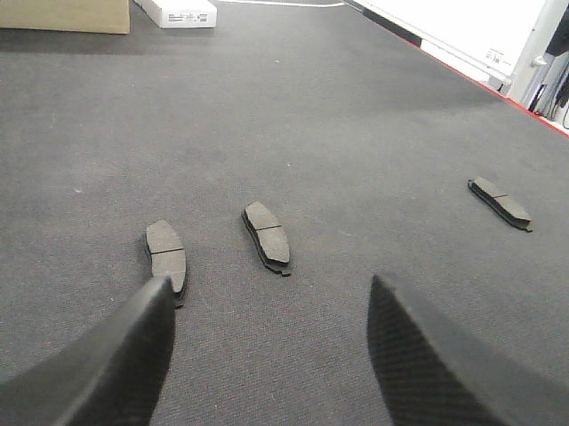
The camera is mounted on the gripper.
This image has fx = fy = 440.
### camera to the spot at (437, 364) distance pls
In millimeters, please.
81 mm.

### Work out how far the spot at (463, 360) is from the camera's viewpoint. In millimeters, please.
79 mm, roughly.

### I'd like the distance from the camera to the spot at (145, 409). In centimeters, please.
It's about 9.8 cm away.

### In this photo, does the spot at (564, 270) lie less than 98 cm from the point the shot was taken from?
yes

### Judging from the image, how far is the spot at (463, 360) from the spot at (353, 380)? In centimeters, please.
Estimated: 32.8 cm.

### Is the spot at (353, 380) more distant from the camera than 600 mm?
no

